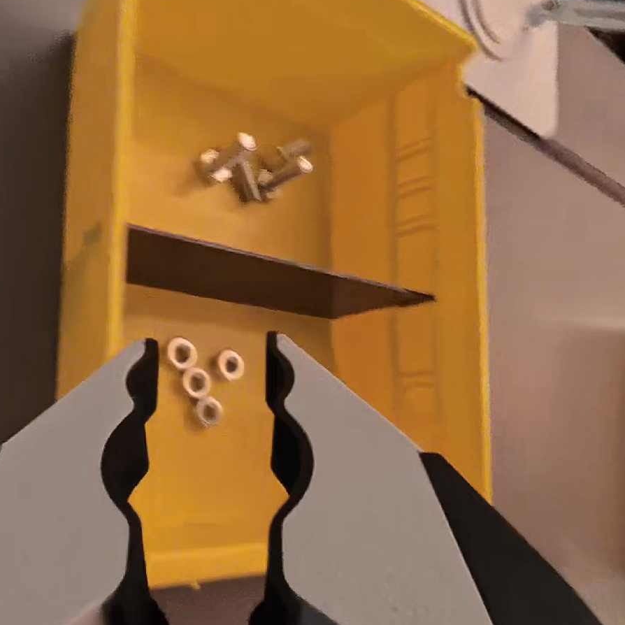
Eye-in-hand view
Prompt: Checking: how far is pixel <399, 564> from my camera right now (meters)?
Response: 0.074

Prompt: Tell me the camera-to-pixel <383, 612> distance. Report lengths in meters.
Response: 0.067

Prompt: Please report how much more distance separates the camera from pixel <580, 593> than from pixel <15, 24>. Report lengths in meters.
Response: 0.259

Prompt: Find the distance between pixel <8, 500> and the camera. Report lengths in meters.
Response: 0.075

